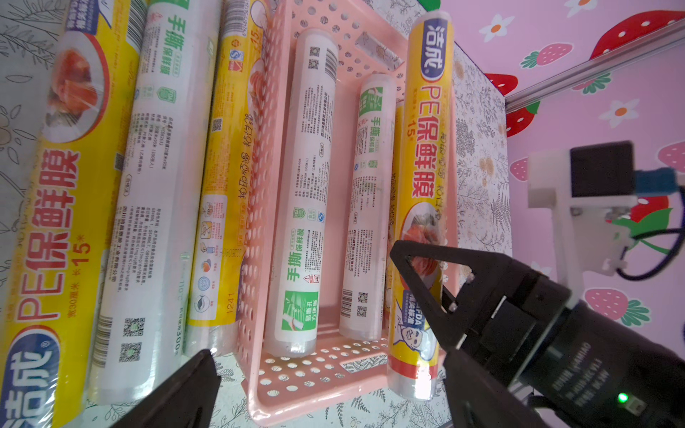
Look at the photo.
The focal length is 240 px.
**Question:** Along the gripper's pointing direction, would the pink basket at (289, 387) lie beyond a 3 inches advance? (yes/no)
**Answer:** No.

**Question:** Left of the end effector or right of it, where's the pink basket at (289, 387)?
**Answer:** Left.

